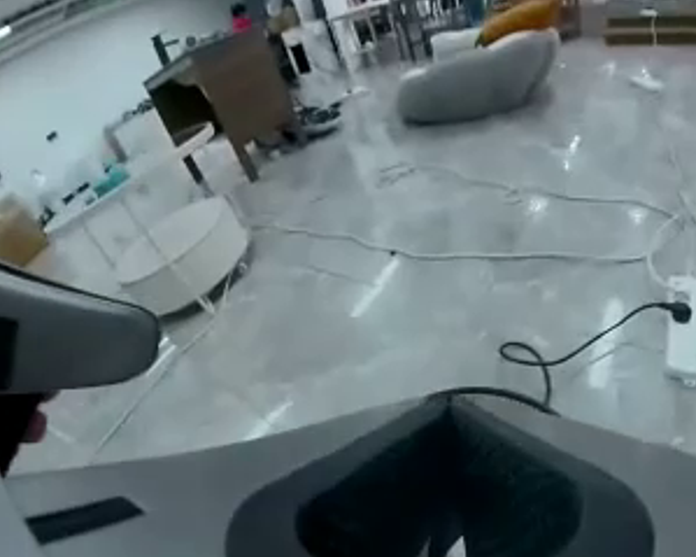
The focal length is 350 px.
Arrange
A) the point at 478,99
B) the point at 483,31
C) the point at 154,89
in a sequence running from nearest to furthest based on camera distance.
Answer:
1. the point at 483,31
2. the point at 478,99
3. the point at 154,89

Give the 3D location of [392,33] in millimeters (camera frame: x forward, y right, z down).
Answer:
(3848, 402, -3088)

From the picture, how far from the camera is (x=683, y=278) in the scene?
47.5cm

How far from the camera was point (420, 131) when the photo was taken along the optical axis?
1610 millimetres

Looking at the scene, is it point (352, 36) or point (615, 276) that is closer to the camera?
point (615, 276)

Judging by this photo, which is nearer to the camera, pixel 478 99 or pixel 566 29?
pixel 478 99

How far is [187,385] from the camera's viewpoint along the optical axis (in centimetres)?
90.9

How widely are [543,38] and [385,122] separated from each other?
997 mm

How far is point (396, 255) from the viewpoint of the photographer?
3.123 ft

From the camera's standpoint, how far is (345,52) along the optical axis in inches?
163.13

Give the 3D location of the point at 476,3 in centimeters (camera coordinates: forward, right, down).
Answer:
(302.7, 125.0, -307.1)

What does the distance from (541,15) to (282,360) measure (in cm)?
160.6

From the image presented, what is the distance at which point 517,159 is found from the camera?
42.48 inches

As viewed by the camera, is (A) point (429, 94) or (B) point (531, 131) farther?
(A) point (429, 94)

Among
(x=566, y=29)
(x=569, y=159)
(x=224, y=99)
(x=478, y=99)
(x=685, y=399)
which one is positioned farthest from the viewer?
(x=566, y=29)

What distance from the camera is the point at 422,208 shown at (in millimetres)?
1074

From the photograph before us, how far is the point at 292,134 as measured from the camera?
2.059 metres

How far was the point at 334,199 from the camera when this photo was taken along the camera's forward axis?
53.99 inches

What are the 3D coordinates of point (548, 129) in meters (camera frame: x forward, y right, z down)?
(1.167, 0.781, -0.600)

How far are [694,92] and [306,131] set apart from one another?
7.146ft

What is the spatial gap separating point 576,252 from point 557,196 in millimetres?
250

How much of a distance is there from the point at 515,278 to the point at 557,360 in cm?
22.9

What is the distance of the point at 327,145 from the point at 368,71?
2381 millimetres
